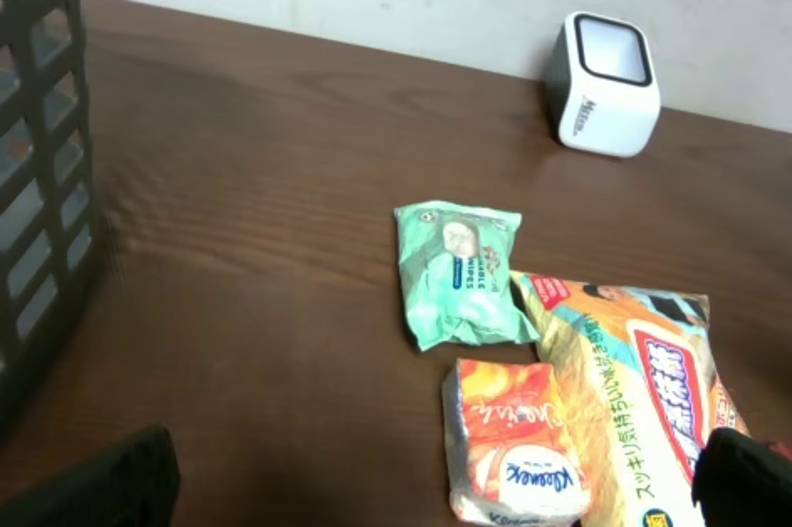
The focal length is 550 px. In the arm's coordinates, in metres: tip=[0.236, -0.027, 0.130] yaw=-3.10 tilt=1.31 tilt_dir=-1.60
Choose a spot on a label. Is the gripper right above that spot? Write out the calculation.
Label: at (551, 289)
Where the gripper would land: below the image
Error right in the image ≈ 0.097 m
Error up in the image ≈ 0.176 m
Image right, in the arm's axes = (cos(yaw), sin(yaw)) = (cos(-3.10), sin(-3.10)) = (-0.999, -0.042)
Image up, in the arm's axes = (-sin(yaw), cos(yaw)) = (0.042, -0.999)
Move = error right × image right + error up × image up = 0.097 × (-0.999, -0.042) + 0.176 × (0.042, -0.999) = (-0.090, -0.180) m
New position = tip + move = (0.236, -0.027) + (-0.090, -0.180) = (0.146, -0.207) m
Distance to move = √((-0.090)² + (-0.180)²) = 0.201 m
Lined up (within 0.02 m)? 0.201 ≥ 0.02, so no
